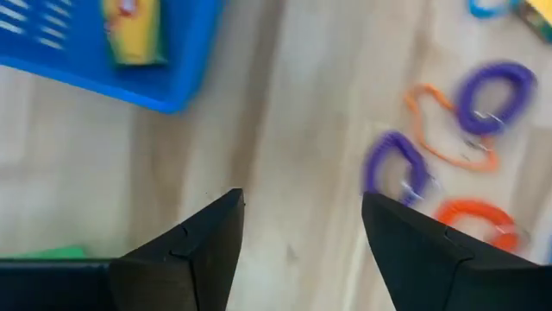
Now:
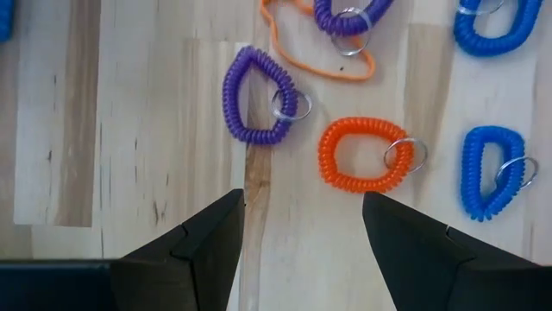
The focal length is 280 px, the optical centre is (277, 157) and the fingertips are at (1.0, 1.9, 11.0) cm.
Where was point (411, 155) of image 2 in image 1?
[514, 237]
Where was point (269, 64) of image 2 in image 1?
[405, 144]
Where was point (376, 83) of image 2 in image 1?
[492, 173]
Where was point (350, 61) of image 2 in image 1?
[474, 152]
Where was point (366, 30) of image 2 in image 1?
[497, 130]
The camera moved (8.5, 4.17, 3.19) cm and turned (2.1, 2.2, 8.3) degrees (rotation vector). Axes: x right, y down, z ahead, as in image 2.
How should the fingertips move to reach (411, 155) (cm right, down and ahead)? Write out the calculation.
In image 1: (514, 237)
Lens distortion: small
Without the rotation = (514, 237) rotated by (-2.1, -2.2, -8.3) degrees = (508, 212)
Parallax in x = 508 - 411 = 97 px
Pixels from centre = 508 - 277 = 231 px
Depth = (focal length * move right - pixels from centre * move ahead) / parallax = (280 * 8.5 - 231 * 3.19) / 97 = (2380 - 736.89) / 97 = 1643.11 / 97 = 16.9 cm
Right of the camera = (x - centre x) * depth / focal length = (411 - 277) * 16.9 / 280 = 8.1 cm
Down from the camera = (y - centre y) * depth / focal length = (155 - 157) * 16.9 / 280 = -0.1 cm
From the fingertips = (right, down, depth) - fingertips = (8.1, -0.1, 16.9) - (1.0, 1.9, 11.0) = (7.1, -2.0, 5.9) cm
Between the fingers? no
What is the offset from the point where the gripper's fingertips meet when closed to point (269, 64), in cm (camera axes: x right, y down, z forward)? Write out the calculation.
In image 1: (405, 144)
Lens distortion: small
Without the rotation = (405, 144) rotated by (-2.1, -2.2, -8.3) degrees = (390, 137)
Parallax in x = 390 - 269 = 121 px
Pixels from centre = 390 - 277 = 113 px
Depth = (focal length * move right - pixels from centre * move ahead) / parallax = (280 * 8.5 - 113 * 3.19) / 121 = (2380 - 360.47) / 121 = 2019.53 / 121 = 16.7 cm
Right of the camera = (x - centre x) * depth / focal length = (269 - 277) * 16.7 / 280 = -0.5 cm
Down from the camera = (y - centre y) * depth / focal length = (64 - 157) * 16.7 / 280 = -5.5 cm
From the fingertips = (right, down, depth) - fingertips = (-0.5, -5.5, 16.7) - (1.0, 1.9, 11.0) = (-1.5, -7.4, 5.7) cm
Between the fingers? no
